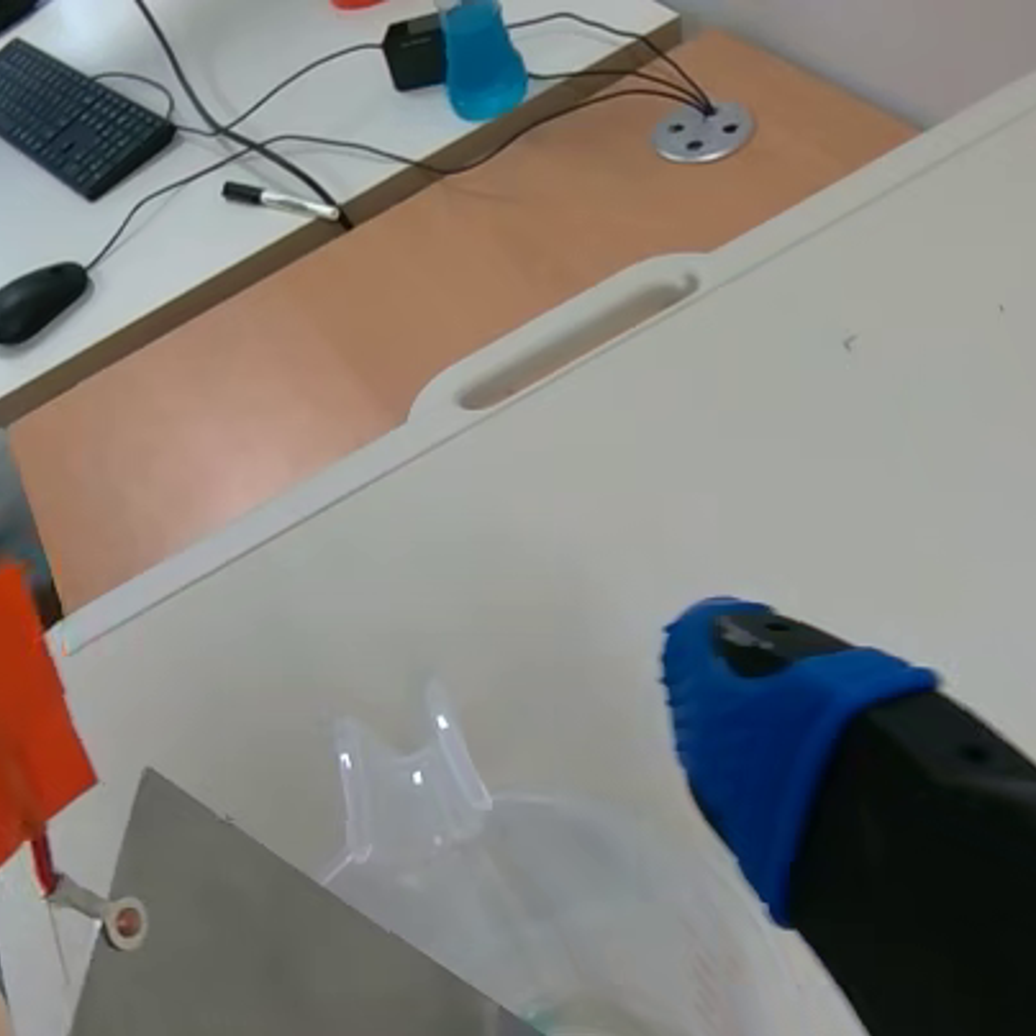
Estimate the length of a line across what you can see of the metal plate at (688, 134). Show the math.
Real span ≈ 7.7 cm
Edge pixels: (652, 140), (753, 125)
Apparent span = sqrt((753 - 652)^2 + (140 - 125)^2) = 102 px
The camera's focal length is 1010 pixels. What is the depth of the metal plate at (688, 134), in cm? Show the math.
Depth = focal length * real span / apparent span = 1010 * 7.7 / 102 = 76.2 cm
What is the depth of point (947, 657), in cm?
27.8
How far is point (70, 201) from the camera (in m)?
0.982
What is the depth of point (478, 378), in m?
0.397
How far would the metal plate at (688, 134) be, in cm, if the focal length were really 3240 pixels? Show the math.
Depth = focal length * real span / apparent span = 3240 * 7.7 / 102 = 244.6 cm
